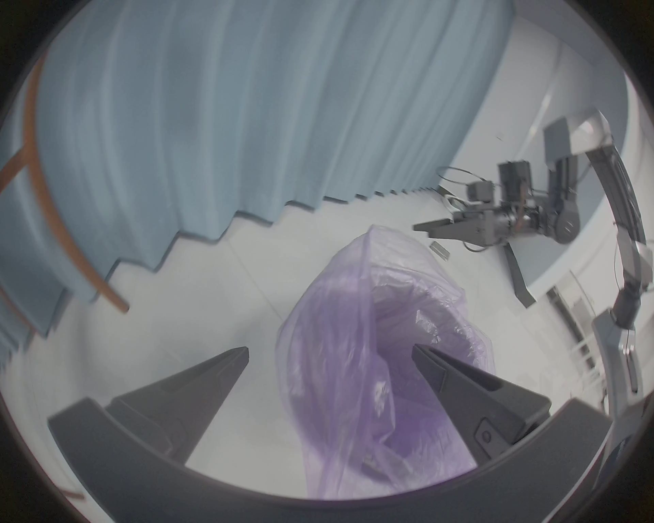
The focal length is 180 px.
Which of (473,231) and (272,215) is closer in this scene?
(473,231)

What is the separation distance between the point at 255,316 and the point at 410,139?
41.95 inches

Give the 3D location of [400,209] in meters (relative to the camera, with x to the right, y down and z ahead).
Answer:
(0.450, -0.318, 1.007)

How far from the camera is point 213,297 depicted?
0.36m

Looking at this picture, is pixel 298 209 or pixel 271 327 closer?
pixel 271 327

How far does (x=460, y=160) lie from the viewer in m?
1.47

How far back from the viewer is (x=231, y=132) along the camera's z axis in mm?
311

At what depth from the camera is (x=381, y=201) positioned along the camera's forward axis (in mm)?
999

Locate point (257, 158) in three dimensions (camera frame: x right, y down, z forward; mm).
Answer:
(-179, -267, 397)

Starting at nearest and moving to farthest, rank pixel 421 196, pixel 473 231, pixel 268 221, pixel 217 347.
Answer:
pixel 473 231
pixel 217 347
pixel 268 221
pixel 421 196

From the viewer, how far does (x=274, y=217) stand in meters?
0.53

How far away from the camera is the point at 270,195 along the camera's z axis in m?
0.47

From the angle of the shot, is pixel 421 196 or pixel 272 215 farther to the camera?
pixel 421 196

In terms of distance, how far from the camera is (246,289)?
0.40 m

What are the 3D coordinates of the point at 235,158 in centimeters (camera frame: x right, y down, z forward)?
(-23.3, -26.7, 38.2)

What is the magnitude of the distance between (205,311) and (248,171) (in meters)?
0.37

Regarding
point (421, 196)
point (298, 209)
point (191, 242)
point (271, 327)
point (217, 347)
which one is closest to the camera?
point (217, 347)

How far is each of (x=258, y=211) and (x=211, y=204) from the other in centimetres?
17.3

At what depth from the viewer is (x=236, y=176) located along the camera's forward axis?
16.65 inches

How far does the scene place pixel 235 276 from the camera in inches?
16.09

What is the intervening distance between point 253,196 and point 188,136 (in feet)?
0.84

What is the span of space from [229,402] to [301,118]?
27.21 inches

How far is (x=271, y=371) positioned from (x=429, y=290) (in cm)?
30.8
